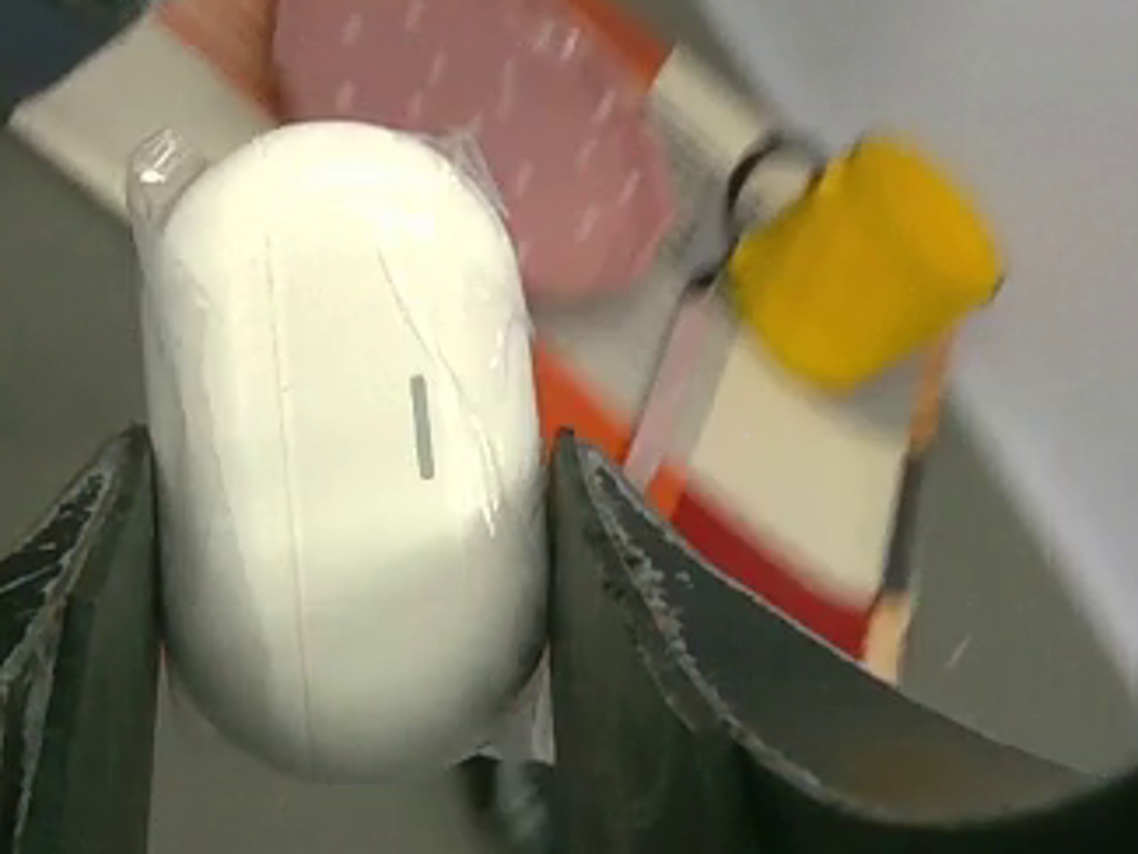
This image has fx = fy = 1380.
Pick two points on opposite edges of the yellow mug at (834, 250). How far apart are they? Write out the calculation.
Real span ≈ 11.1 cm
Opposite edges: (744, 317), (941, 172)
Span in pixels = √((941 - 744)² + (317 - 172)²) = 245 px
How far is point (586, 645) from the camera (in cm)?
10.2
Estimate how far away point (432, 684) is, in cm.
12.4
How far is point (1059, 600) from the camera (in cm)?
64.1
